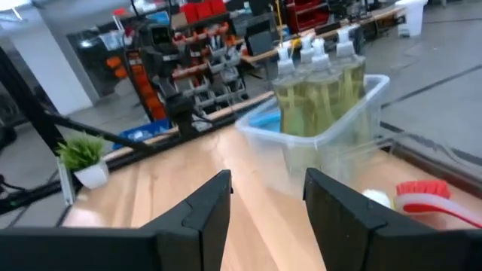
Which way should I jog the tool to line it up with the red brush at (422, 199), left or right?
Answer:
right
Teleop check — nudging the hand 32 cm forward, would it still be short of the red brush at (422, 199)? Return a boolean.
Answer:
false
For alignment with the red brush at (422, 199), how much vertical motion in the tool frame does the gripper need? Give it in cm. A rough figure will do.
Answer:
down 13 cm
